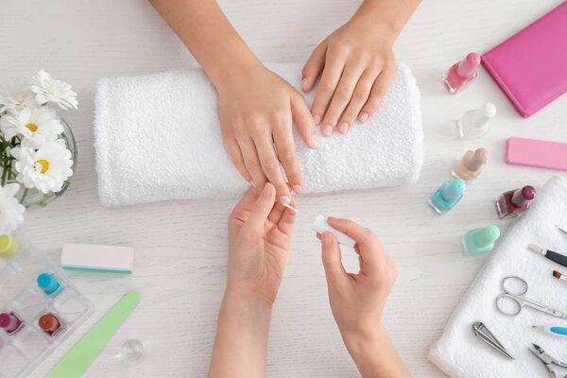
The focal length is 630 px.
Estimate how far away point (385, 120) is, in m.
0.787
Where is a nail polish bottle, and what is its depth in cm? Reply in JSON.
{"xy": [515, 201], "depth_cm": 80.0}
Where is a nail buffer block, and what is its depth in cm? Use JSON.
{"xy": [97, 258], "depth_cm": 79.4}
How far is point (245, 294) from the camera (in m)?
0.787
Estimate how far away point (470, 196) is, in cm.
83.9
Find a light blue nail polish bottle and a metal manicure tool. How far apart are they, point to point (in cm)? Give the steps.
Light blue nail polish bottle: pixel (447, 196), depth ≈ 79.7 cm
Metal manicure tool: pixel (489, 338), depth ≈ 77.6 cm
Gap across the image ≈ 18.2 cm
Depth gap = 79.7 − 77.6 = 2.1 cm
Total distance = √(gap across the image² + depth gap²) = √(18.2² + 2.1²) = 18.3 cm
